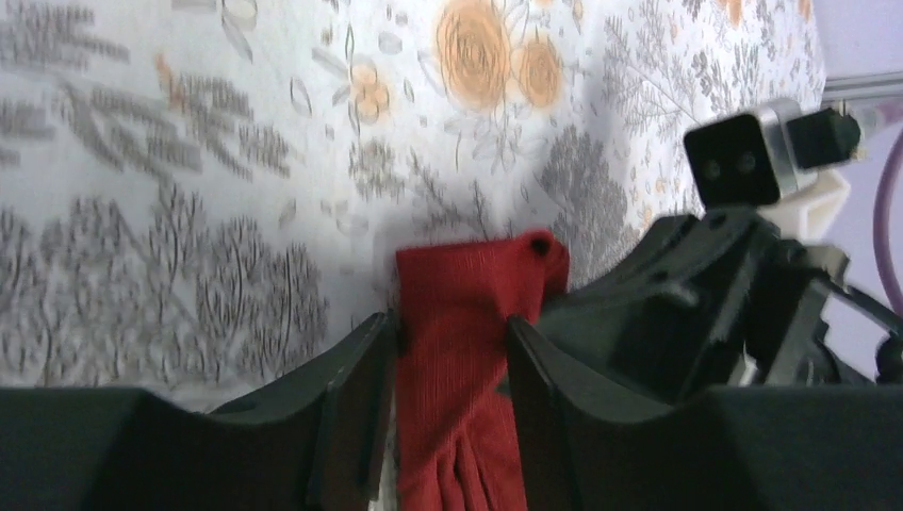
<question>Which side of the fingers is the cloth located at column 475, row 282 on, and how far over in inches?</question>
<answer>Right by 0.3 inches</answer>
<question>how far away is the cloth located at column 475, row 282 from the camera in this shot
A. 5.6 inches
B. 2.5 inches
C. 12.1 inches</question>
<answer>A. 5.6 inches</answer>
